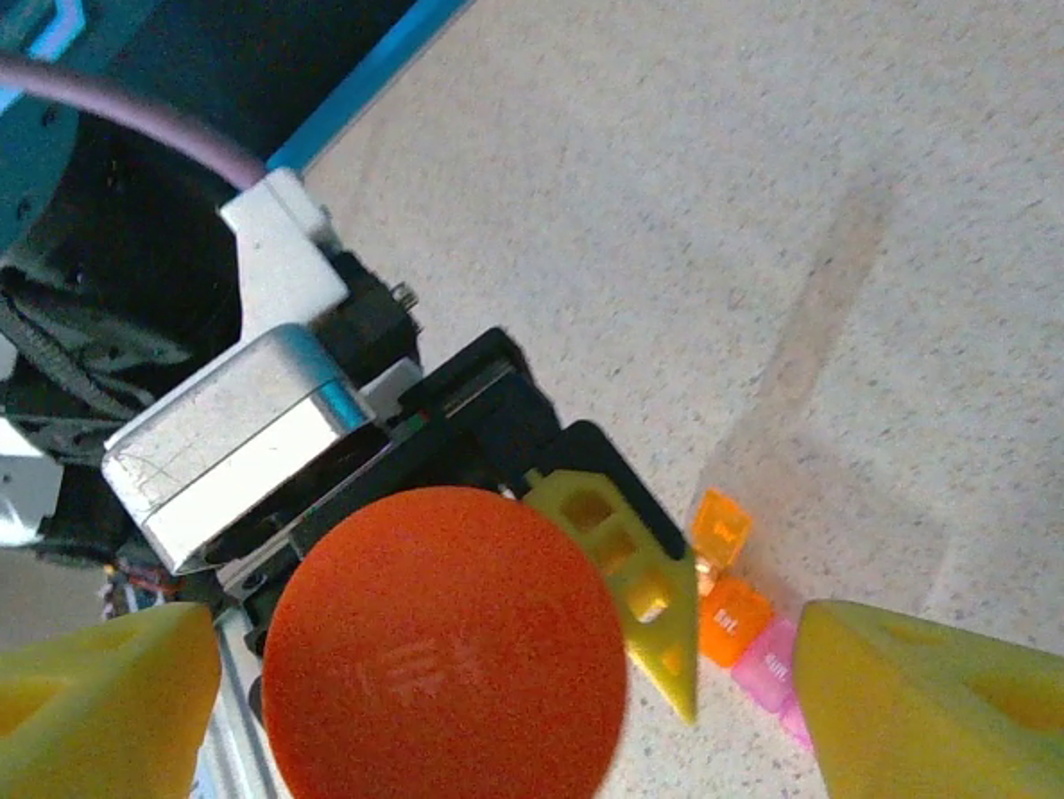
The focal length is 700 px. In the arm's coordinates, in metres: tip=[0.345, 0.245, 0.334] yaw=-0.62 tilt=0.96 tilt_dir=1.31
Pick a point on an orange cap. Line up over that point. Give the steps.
Orange cap: pixel (445, 656)
Where the gripper would land: (503, 636)
Offset right in the image ≈ -0.004 m
Offset up in the image ≈ -0.003 m
Image right, in the arm's axes = (cos(yaw), sin(yaw)) = (cos(-0.62), sin(-0.62)) = (0.814, -0.581)
Image up, in the arm's axes = (-sin(yaw), cos(yaw)) = (0.581, 0.814)
Move = offset right × image right + offset up × image up = -0.004 × (0.814, -0.581) + (-0.003) × (0.581, 0.814) = (-0.005, 0.000) m
Goal = tip + move = (0.345, 0.245) + (-0.005, 0.000) = (0.340, 0.245) m
Length of the move = √((-0.005)² + 0.000²) = 0.005 m
Lined up before the move (within 0.02 m)? 0.005 < 0.02, so yes
